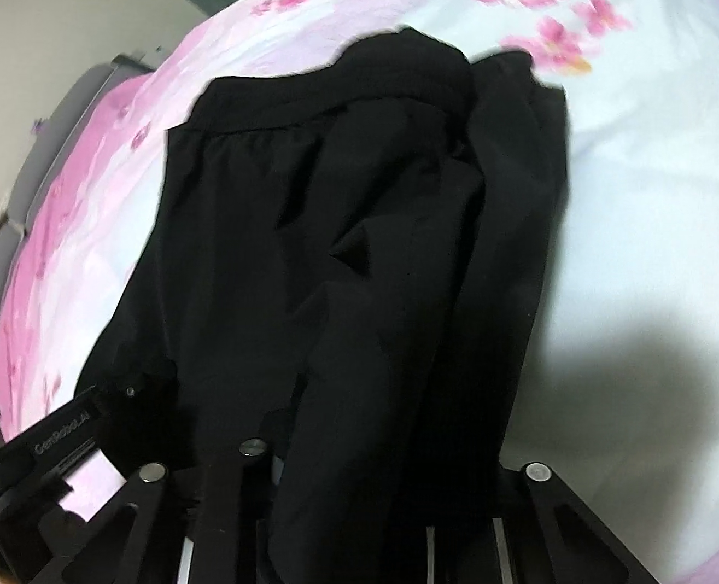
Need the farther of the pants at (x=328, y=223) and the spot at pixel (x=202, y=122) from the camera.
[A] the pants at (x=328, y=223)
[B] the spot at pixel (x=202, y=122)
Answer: B
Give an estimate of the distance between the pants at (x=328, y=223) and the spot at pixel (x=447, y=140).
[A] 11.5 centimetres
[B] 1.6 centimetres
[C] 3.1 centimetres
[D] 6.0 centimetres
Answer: D
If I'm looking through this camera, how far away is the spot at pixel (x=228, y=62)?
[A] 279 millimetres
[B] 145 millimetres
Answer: A
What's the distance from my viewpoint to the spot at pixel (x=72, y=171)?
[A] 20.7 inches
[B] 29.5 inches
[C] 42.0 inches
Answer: B
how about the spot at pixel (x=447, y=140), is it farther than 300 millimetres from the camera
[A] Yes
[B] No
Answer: B
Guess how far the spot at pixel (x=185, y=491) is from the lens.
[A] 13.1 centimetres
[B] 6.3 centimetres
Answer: B
